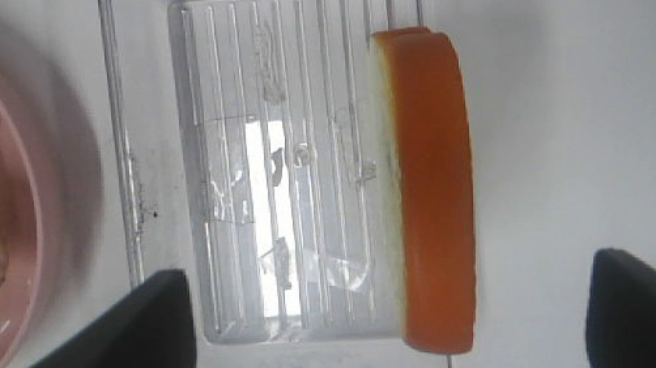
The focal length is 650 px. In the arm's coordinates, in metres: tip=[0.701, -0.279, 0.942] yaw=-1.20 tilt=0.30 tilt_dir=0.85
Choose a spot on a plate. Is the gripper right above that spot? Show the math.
Plate: at (13, 206)
Where the gripper would land: (403, 234)
Offset right in the image ≈ -0.203 m
Offset up in the image ≈ -0.024 m (measured in the arm's xy plane; from this camera angle, the point appears above the landing spot)
Image right, in the arm's axes = (cos(yaw), sin(yaw)) = (cos(-1.20), sin(-1.20)) = (0.362, -0.932)
Image up, in the arm's axes = (-sin(yaw), cos(yaw)) = (0.932, 0.362)
Move = offset right · image right + offset up · image up = -0.203 · (0.362, -0.932) + (-0.024) · (0.932, 0.362) = (-0.096, 0.181) m
Target = tip + move = (0.701, -0.279) + (-0.096, 0.181) = (0.605, -0.098) m
Length of the move = √((-0.096)² + 0.181²) = 0.205 m
Lined up (within 0.02 m)? 0.205 ≥ 0.02, so no
